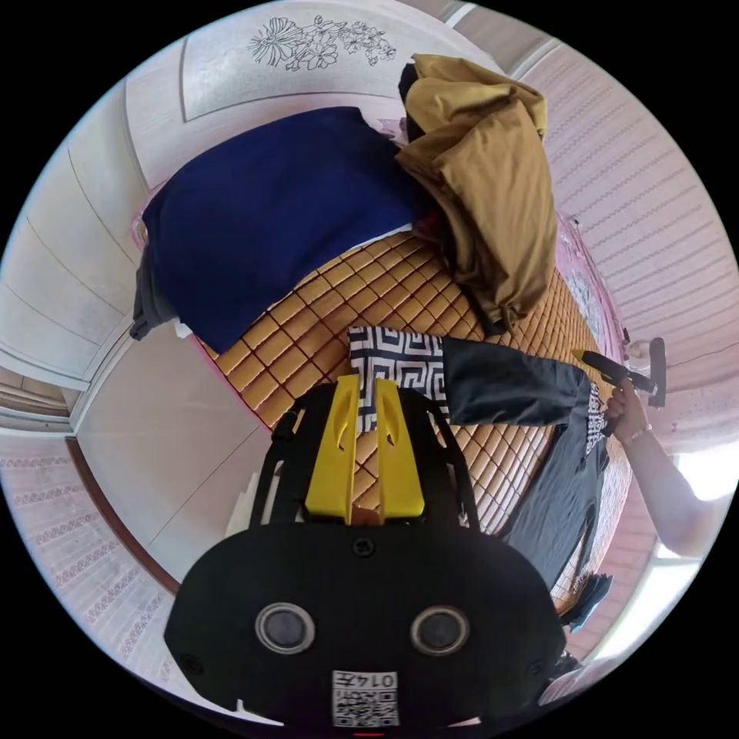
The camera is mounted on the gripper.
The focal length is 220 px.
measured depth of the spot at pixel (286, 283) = 22 cm
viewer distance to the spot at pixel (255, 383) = 23 cm
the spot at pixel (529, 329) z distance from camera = 40 cm
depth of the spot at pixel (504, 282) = 27 cm
